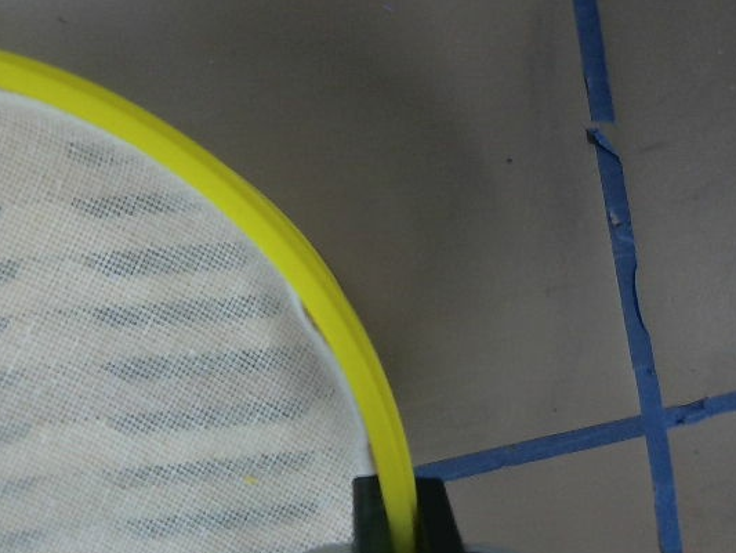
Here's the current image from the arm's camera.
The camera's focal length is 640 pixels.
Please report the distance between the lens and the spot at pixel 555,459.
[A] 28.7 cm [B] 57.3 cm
A
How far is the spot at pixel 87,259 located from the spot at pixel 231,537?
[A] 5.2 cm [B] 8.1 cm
B
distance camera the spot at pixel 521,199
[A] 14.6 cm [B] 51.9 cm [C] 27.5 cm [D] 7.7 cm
C
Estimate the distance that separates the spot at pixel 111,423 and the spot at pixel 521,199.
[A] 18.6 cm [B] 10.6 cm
A
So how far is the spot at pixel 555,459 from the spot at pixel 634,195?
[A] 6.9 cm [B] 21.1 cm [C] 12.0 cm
C
